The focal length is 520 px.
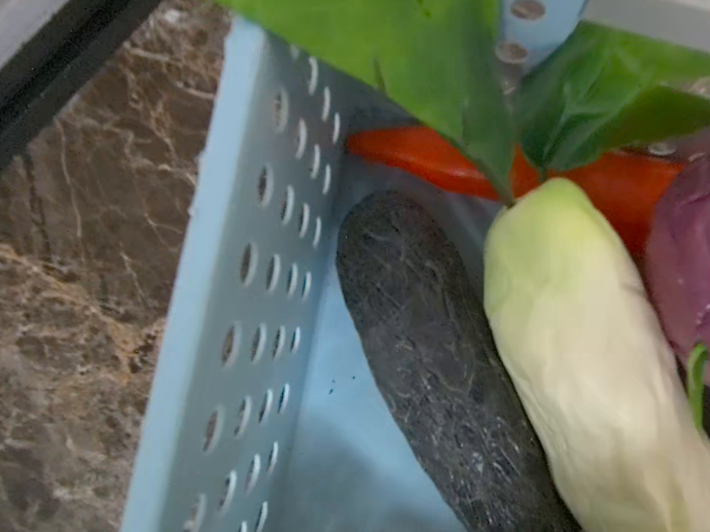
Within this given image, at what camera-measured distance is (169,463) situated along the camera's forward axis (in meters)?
0.094

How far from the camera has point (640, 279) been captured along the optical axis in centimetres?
10.6

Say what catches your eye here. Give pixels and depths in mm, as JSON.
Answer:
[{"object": "perforated blue basket", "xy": [265, 259], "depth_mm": 118}]

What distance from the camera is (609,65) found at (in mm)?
107

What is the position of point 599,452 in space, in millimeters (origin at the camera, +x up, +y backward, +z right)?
(-40, -107, 55)

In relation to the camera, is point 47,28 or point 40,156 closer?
point 40,156

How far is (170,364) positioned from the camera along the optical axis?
9.6 cm

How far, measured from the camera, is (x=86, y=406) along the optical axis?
18.3cm

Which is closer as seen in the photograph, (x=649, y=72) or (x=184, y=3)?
(x=649, y=72)

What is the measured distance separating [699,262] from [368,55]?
7.7 centimetres

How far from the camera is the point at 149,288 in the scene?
7.28 inches

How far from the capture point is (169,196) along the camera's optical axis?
0.188 metres

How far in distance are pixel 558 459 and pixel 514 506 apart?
0.75 inches

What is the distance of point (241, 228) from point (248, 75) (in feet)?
0.082

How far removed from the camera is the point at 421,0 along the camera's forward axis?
94mm

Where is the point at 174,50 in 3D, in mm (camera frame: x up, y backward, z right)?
(66, -193, -55)

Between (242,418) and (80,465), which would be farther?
(80,465)

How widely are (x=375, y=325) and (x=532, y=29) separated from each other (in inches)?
3.10
